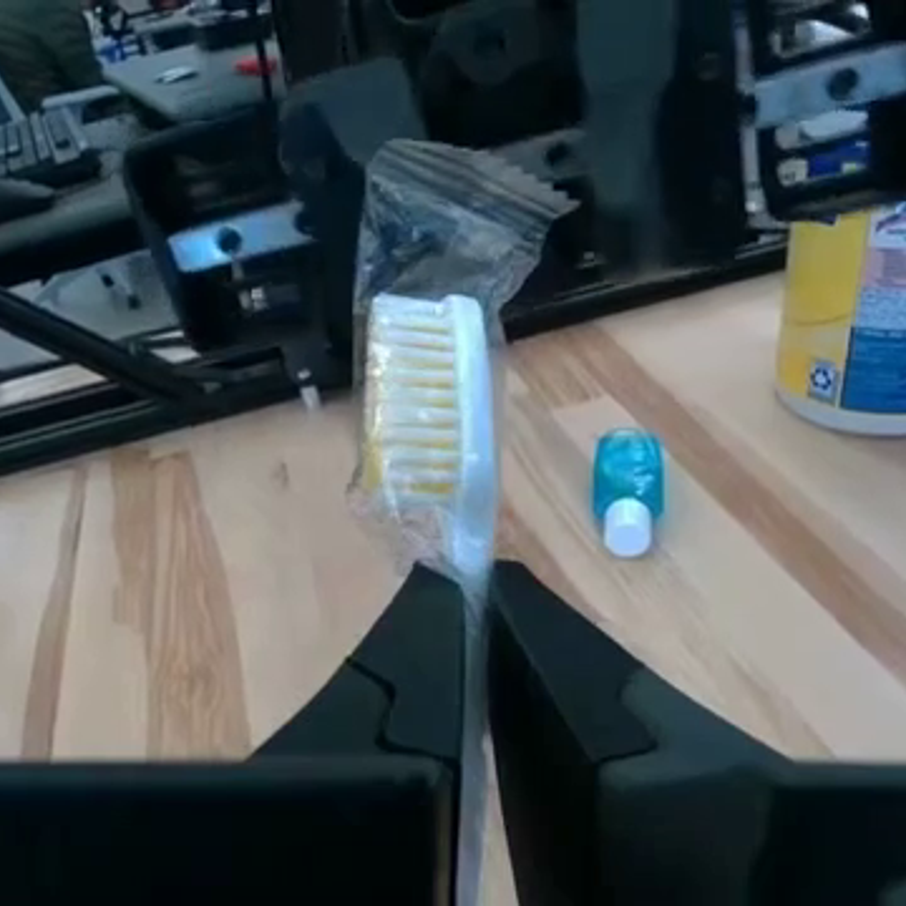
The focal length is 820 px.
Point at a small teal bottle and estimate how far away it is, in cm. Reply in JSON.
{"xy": [630, 474], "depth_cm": 43.7}
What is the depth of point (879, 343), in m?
0.43
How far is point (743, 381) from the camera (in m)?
0.53
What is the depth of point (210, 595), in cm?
44.6
